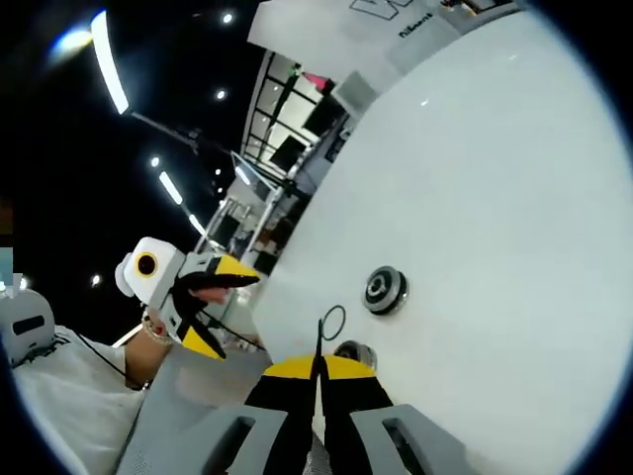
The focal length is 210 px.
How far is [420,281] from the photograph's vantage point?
159 millimetres

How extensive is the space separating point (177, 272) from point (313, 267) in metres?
0.234

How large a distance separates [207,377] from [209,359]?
1.44 inches

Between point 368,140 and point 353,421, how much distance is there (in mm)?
629

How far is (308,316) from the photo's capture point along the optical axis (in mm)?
296

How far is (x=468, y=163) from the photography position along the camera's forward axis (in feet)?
0.536

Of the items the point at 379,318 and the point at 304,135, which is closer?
the point at 379,318

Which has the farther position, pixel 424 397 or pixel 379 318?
pixel 379 318

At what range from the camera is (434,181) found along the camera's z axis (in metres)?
0.202

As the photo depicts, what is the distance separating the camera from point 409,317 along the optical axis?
0.150m

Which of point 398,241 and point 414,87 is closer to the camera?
point 398,241

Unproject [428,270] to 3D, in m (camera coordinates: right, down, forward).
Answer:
(0.091, 0.016, 0.157)

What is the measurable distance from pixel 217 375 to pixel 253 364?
73mm

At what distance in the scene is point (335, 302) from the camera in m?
0.256

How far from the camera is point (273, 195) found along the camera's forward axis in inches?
30.24

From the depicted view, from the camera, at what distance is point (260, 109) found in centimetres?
325.2

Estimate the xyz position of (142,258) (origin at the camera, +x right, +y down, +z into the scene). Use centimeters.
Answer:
(-19.4, 0.8, 17.0)

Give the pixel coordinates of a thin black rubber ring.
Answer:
(331,322)
